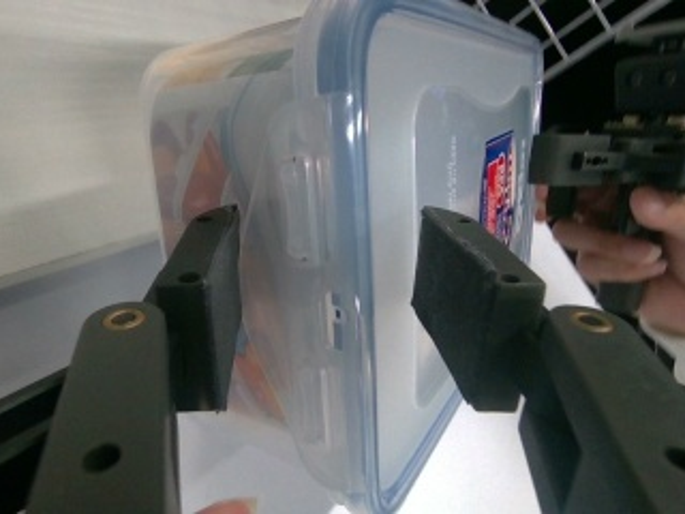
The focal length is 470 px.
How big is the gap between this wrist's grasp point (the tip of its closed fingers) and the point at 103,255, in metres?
0.080

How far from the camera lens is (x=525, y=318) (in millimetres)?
82

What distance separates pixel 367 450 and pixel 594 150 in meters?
0.193

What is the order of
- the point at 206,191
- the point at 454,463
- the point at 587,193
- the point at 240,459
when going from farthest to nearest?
the point at 587,193, the point at 454,463, the point at 240,459, the point at 206,191

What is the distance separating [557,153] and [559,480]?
0.186 m

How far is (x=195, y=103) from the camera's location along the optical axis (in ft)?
0.378

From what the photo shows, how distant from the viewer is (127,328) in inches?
2.69

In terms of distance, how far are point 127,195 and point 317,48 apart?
0.293ft

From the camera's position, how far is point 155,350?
0.211ft

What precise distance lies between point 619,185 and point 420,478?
19.7 centimetres

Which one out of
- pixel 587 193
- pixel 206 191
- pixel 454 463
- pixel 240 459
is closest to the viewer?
pixel 206 191

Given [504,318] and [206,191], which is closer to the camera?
[504,318]

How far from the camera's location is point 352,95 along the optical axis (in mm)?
89

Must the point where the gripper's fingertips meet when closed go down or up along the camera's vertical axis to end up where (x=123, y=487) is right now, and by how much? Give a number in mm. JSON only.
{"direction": "down", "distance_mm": 28}

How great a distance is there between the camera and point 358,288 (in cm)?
9.8

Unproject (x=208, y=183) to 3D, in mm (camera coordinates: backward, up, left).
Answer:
(-118, 19, 35)

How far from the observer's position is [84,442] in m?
0.049

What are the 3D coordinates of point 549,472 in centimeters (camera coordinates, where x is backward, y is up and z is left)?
(-7.3, -3.3, -3.1)

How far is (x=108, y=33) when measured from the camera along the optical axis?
0.161 m

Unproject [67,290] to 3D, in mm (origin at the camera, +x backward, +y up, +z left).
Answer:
(-132, -10, 82)

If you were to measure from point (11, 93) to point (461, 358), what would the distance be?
0.143 metres

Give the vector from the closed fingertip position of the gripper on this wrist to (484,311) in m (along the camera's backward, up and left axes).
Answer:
(0.023, -0.014, -0.030)

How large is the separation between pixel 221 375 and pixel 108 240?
7.9cm

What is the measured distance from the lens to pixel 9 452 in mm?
60

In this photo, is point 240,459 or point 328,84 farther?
point 240,459

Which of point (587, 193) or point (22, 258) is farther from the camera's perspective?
point (587, 193)

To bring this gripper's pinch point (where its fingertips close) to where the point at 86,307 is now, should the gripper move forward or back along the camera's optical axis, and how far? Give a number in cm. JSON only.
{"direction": "forward", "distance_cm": 2.7}
